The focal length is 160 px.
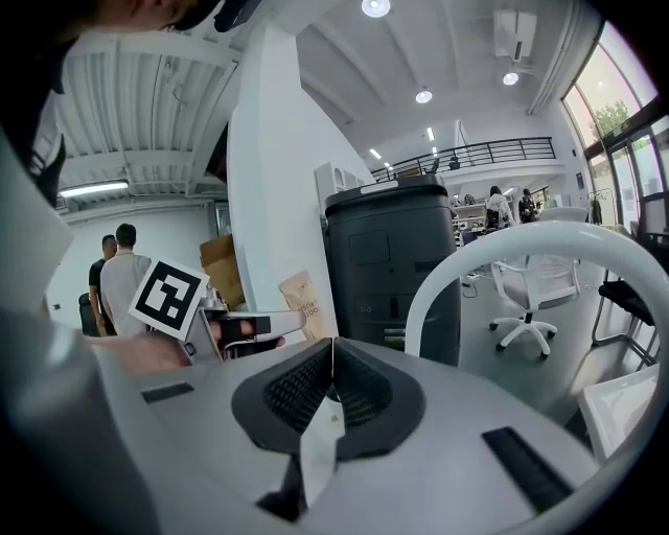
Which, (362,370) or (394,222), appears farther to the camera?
(394,222)

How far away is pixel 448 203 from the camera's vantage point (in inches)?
20.12

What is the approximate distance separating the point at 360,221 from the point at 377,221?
0.067 meters

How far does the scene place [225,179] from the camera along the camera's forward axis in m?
2.196

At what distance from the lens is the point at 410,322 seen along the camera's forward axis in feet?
0.419

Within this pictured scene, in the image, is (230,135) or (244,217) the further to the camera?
(230,135)

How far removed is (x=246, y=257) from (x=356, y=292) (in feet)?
1.486

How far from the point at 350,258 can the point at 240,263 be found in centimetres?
107.2

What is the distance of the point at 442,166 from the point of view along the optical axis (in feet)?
13.658

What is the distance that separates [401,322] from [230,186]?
1.614m

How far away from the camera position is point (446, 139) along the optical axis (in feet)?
12.365

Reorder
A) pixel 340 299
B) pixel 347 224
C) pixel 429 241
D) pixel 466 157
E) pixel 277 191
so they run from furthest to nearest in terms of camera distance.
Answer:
1. pixel 466 157
2. pixel 340 299
3. pixel 347 224
4. pixel 429 241
5. pixel 277 191

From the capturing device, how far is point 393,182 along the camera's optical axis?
461 mm

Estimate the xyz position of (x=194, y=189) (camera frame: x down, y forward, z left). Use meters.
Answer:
(-1.429, 2.267, 2.696)

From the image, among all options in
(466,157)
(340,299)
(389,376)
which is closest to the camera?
(389,376)

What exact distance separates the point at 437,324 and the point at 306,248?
0.581m

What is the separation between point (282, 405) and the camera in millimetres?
60

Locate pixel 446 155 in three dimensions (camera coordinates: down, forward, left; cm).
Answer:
(-360.6, 396.1, -368.7)

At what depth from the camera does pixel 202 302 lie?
0.125 meters

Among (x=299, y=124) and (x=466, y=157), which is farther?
(x=466, y=157)

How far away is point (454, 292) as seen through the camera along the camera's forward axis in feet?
1.693

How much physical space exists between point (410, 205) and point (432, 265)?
230 millimetres

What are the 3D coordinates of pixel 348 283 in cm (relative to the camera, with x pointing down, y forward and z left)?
(8.1, 64.0, -5.4)
